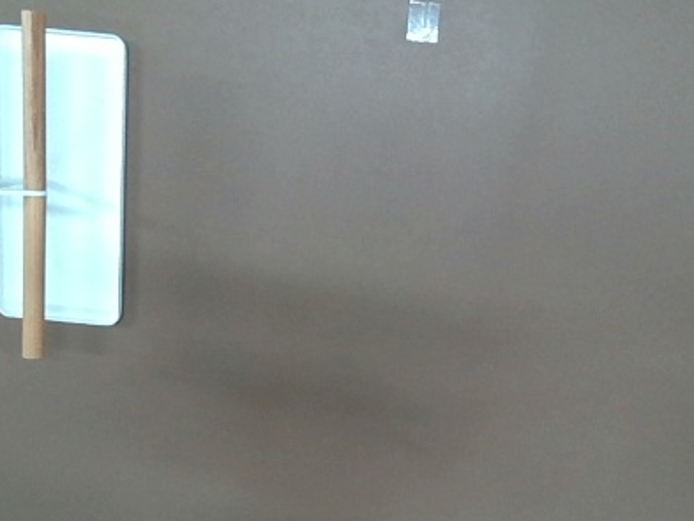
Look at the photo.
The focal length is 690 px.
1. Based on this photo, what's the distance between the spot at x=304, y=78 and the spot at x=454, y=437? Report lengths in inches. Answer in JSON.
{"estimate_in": 13.0}
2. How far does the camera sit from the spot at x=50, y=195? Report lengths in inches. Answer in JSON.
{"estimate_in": 22.2}
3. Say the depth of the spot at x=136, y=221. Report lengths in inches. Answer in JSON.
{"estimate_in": 22.5}
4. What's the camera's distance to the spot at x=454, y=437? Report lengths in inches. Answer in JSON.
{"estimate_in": 23.6}
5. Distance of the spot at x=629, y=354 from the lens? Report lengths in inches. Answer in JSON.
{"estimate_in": 23.0}
